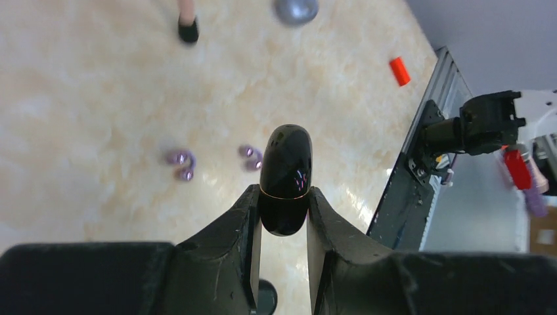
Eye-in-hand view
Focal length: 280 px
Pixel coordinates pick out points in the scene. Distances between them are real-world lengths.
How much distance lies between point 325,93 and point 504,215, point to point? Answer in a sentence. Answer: The straight-line distance between point 325,93 and point 504,215 is 67.2 cm.
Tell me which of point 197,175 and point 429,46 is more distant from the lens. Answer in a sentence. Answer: Of point 197,175 and point 429,46, the one with the larger depth is point 429,46.
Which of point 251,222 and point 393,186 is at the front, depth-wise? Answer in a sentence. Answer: From the camera's viewpoint, the closer of point 251,222 and point 393,186 is point 251,222.
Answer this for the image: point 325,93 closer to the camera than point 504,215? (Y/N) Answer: Y.
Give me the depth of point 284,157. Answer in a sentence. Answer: The depth of point 284,157 is 12.3 cm.
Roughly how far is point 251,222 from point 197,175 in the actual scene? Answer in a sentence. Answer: Point 251,222 and point 197,175 sit about 18.9 cm from each other.
